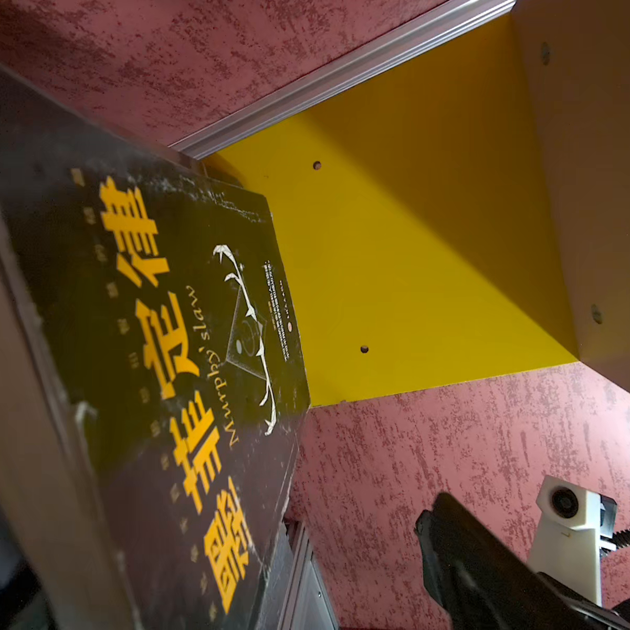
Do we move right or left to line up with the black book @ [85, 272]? left
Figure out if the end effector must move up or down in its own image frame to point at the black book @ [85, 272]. up
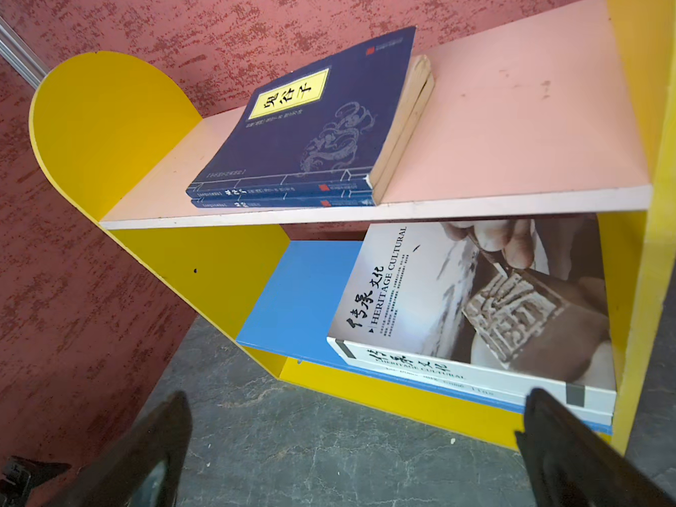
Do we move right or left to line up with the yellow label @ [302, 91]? left
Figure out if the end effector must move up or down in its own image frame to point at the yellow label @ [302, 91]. up
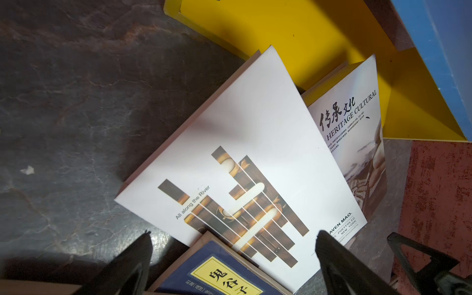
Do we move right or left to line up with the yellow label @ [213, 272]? left
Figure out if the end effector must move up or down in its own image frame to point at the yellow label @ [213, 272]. down
